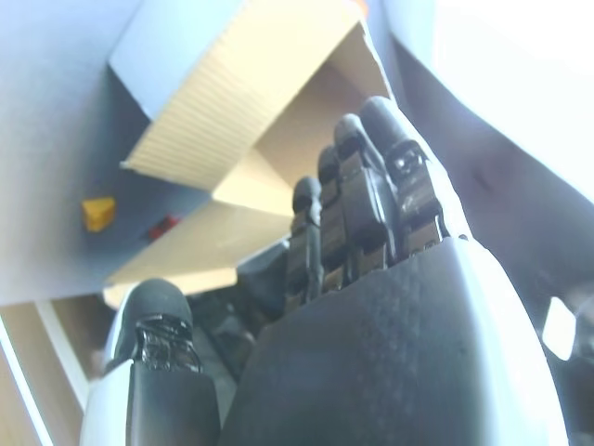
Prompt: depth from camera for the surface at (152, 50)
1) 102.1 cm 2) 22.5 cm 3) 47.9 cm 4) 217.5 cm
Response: 2

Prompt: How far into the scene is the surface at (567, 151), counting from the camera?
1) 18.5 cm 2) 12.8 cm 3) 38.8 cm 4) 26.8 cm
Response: 3

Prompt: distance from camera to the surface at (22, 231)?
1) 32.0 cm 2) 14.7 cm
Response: 1

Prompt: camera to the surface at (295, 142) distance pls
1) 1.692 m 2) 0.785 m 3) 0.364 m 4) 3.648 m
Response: 3

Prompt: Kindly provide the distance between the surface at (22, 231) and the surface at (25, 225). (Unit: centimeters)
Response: 1.1 cm

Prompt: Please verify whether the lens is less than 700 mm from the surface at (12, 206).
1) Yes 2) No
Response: 1

